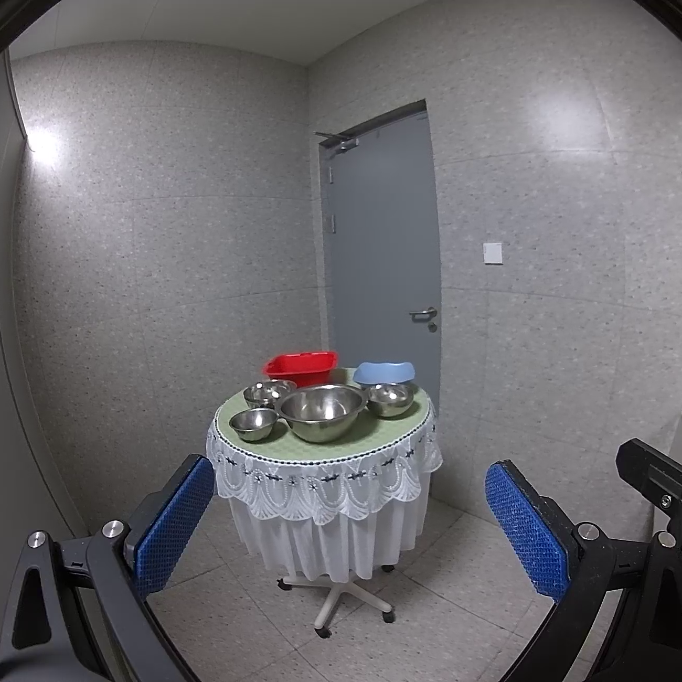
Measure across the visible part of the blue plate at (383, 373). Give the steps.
True size ≈ 18.2 cm
Opposite edges: (353, 374), (415, 374)
Size in pixels = 415 - 353 = 62 px
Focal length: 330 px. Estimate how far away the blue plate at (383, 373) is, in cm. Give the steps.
Depth = focal length × true size / size in pixels = 330 × 18.2 / 62 = 96.9 cm
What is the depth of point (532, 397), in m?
1.228
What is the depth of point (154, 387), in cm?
151.2
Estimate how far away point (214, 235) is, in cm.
159.4
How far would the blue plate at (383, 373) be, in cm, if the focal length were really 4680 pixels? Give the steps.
Depth = focal length × true size / size in pixels = 4680 × 18.2 / 62 = 1373.8 cm
